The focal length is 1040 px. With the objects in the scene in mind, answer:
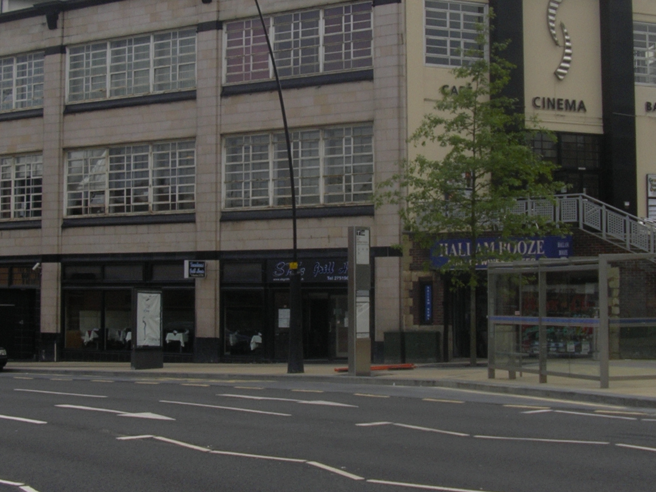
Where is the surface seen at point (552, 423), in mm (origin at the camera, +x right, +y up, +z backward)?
(3294, -2604, -15709)

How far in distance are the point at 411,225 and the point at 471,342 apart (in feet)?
12.4

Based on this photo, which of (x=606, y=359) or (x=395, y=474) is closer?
(x=395, y=474)

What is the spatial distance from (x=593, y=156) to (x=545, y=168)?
7.54 m

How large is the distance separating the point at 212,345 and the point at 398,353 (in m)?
7.25

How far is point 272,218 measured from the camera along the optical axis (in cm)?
3492

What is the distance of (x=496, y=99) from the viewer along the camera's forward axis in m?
29.1

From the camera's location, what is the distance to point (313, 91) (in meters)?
34.1

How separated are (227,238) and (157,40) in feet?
26.4

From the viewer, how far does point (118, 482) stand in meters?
11.0

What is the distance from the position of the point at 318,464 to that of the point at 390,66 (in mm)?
22428

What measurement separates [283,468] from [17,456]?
3.64 m

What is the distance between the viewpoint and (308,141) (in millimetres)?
34490

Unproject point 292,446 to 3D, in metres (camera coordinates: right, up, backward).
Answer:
(-0.46, -2.57, -13.50)

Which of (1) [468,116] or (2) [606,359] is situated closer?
(2) [606,359]

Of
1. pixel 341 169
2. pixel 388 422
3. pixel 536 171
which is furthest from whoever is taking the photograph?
pixel 341 169

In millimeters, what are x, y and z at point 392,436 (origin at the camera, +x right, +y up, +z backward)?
(864, -2580, -14331)

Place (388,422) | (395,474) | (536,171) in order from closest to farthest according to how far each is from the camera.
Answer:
(395,474) < (388,422) < (536,171)

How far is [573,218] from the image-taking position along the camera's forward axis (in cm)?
3283

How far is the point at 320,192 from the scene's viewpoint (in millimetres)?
34294

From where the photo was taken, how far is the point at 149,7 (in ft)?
123

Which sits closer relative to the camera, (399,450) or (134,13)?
(399,450)

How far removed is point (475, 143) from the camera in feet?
94.1
